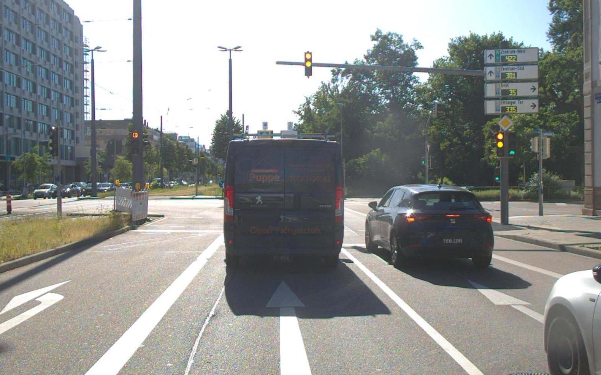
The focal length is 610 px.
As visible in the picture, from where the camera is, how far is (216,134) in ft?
192

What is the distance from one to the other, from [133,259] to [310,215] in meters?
3.85

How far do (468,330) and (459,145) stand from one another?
2930 inches

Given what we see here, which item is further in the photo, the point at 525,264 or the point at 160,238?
the point at 160,238

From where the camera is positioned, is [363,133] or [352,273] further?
[363,133]

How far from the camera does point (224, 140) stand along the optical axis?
191ft

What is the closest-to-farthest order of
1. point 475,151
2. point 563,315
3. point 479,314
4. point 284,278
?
1. point 563,315
2. point 479,314
3. point 284,278
4. point 475,151

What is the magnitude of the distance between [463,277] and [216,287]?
12.8ft

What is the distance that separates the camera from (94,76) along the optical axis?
53018 millimetres

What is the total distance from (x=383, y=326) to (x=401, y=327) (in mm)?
196

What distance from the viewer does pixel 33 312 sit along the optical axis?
7.00 m

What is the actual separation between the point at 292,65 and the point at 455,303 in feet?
52.5

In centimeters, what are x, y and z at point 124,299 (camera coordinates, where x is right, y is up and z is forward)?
(-225, -137, 784)

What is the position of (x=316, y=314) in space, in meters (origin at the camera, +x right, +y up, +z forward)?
(0.18, -1.40, 7.08)

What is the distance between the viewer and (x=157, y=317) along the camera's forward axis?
6.91 meters

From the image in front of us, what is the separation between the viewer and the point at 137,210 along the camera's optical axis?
20951mm

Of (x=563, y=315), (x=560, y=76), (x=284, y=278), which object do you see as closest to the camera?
(x=563, y=315)

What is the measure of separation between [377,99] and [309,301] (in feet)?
227

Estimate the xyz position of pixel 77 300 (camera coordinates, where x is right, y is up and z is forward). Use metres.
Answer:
(-2.85, -1.38, 7.84)

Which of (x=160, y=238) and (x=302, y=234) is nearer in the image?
(x=302, y=234)

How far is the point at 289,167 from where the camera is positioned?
397 inches

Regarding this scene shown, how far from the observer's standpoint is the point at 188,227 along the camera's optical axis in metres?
20.3

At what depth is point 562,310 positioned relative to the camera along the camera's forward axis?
15.4 ft
